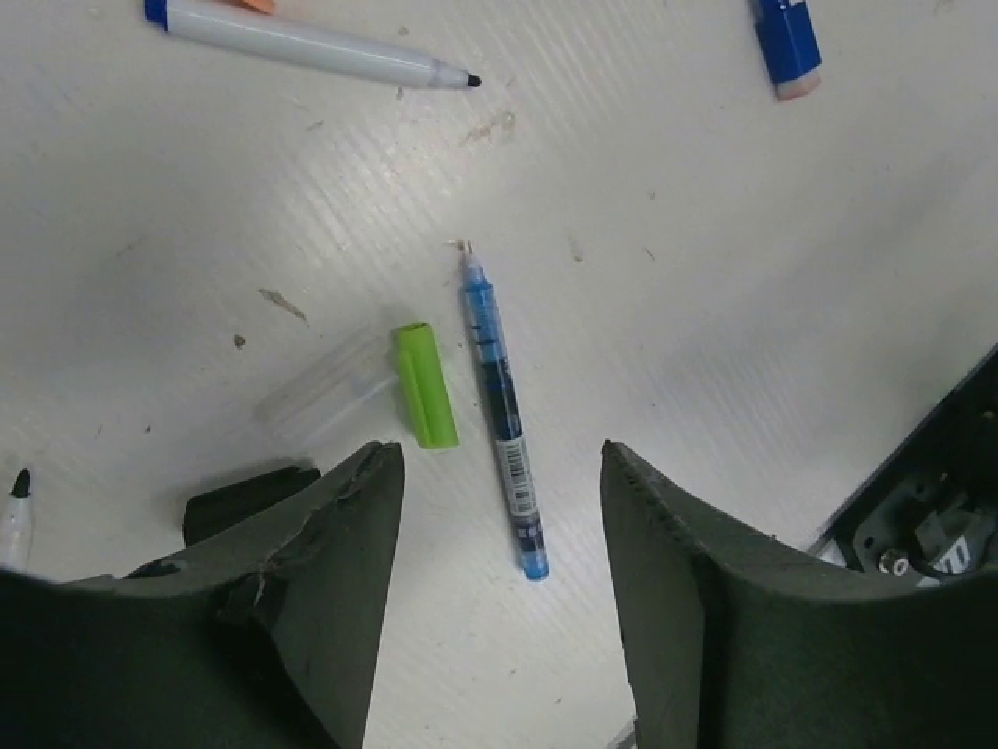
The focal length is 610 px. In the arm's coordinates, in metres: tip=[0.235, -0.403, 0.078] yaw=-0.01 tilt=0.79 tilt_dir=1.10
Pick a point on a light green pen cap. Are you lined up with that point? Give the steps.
Light green pen cap: at (421, 373)
Where the gripper would land, going straight down: (438, 412)
Offset right in the image ≈ -0.005 m
Offset up in the image ≈ 0.013 m
Image right, in the arm's axes = (cos(yaw), sin(yaw)) = (cos(-0.01), sin(-0.01)) = (1.000, -0.010)
Image up, in the arm's axes = (-sin(yaw), cos(yaw)) = (0.010, 1.000)
Move = offset right * image right + offset up * image up = -0.005 * (1.000, -0.010) + 0.013 * (0.010, 1.000) = (-0.005, 0.013) m
Goal = tip + move = (0.235, -0.403) + (-0.005, 0.013) = (0.230, -0.390) m
Distance to move = sqrt((-0.005)^2 + 0.013^2) = 0.014 m
Lined up (within 0.02 m)? 0.014 < 0.02, so yes
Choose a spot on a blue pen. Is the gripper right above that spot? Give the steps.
Blue pen: at (487, 328)
Where the gripper would land, going straight down: (438, 412)
Offset right in the image ≈ 0.018 m
Offset up in the image ≈ 0.025 m
Image right, in the arm's axes = (cos(yaw), sin(yaw)) = (cos(-0.01), sin(-0.01)) = (1.000, -0.010)
Image up, in the arm's axes = (-sin(yaw), cos(yaw)) = (0.010, 1.000)
Move = offset right * image right + offset up * image up = 0.018 * (1.000, -0.010) + 0.025 * (0.010, 1.000) = (0.018, 0.025) m
Goal = tip + move = (0.235, -0.403) + (0.018, 0.025) = (0.253, -0.378) m
Distance to move = sqrt(0.018^2 + 0.025^2) = 0.031 m
Lined up (within 0.02 m)? 0.031 >= 0.02, so no
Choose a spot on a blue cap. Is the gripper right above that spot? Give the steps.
Blue cap: at (785, 30)
Where the gripper would land, going straight down: (438, 412)
Offset right in the image ≈ 0.126 m
Offset up in the image ≈ 0.126 m
Image right, in the arm's axes = (cos(yaw), sin(yaw)) = (cos(-0.01), sin(-0.01)) = (1.000, -0.010)
Image up, in the arm's axes = (-sin(yaw), cos(yaw)) = (0.010, 1.000)
Move = offset right * image right + offset up * image up = 0.126 * (1.000, -0.010) + 0.126 * (0.010, 1.000) = (0.127, 0.125) m
Goal = tip + move = (0.235, -0.403) + (0.127, 0.125) = (0.362, -0.278) m
Distance to move = sqrt(0.127^2 + 0.125^2) = 0.178 m
Lined up (within 0.02 m)? 0.178 >= 0.02, so no
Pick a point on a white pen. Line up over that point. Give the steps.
White pen: at (215, 24)
Where the gripper would land, going straight down: (438, 412)
Offset right in the image ≈ -0.056 m
Offset up in the image ≈ 0.105 m
Image right, in the arm's axes = (cos(yaw), sin(yaw)) = (cos(-0.01), sin(-0.01)) = (1.000, -0.010)
Image up, in the arm's axes = (-sin(yaw), cos(yaw)) = (0.010, 1.000)
Move = offset right * image right + offset up * image up = -0.056 * (1.000, -0.010) + 0.105 * (0.010, 1.000) = (-0.055, 0.106) m
Goal = tip + move = (0.235, -0.403) + (-0.055, 0.106) = (0.180, -0.297) m
Distance to move = sqrt((-0.055)^2 + 0.106^2) = 0.119 m
Lined up to begin with (within 0.02 m)? 0.119 >= 0.02, so no
